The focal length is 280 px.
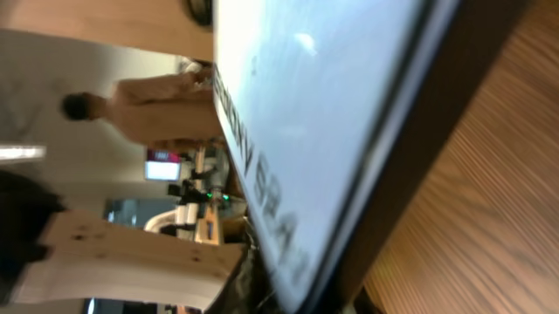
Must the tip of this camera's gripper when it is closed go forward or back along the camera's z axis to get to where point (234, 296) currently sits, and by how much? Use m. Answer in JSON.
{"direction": "back", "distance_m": 0.035}

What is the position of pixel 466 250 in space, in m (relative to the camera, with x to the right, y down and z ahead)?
(0.165, 0.083, 0.244)

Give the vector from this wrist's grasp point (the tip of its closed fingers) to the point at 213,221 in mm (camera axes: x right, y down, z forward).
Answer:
(-384, 368, 1619)

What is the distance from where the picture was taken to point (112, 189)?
3600mm

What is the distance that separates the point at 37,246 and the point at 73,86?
3.893 meters

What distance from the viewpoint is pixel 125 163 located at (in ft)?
11.731

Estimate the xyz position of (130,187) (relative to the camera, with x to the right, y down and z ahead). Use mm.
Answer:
(-1892, 409, 3643)

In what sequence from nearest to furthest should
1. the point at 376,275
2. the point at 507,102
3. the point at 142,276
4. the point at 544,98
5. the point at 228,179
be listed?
1. the point at 544,98
2. the point at 507,102
3. the point at 142,276
4. the point at 376,275
5. the point at 228,179

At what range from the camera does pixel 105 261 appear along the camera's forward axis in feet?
0.767

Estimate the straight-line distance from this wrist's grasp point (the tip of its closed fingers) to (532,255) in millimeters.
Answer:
214

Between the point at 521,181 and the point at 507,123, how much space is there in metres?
0.046

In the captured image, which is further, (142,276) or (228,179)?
(228,179)

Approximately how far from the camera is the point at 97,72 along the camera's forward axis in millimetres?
3316

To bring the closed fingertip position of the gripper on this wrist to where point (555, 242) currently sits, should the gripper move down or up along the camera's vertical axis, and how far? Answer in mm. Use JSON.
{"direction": "down", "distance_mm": 23}

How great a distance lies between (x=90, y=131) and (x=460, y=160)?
157.84 inches

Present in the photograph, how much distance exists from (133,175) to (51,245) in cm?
380.1

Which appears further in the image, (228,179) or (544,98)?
(228,179)

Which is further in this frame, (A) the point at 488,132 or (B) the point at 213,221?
(B) the point at 213,221

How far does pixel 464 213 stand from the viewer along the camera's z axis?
24.8 centimetres

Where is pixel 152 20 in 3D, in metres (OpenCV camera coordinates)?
(-0.276, -0.299, 0.622)

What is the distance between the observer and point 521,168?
8.23 inches

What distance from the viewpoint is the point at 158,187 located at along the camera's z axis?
12.090ft

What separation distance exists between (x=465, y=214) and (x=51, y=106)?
13.761 ft

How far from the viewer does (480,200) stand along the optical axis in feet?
0.771

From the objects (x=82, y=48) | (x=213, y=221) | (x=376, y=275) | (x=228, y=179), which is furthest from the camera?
(x=82, y=48)

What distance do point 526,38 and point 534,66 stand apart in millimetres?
24

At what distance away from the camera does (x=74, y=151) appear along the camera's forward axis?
3448mm
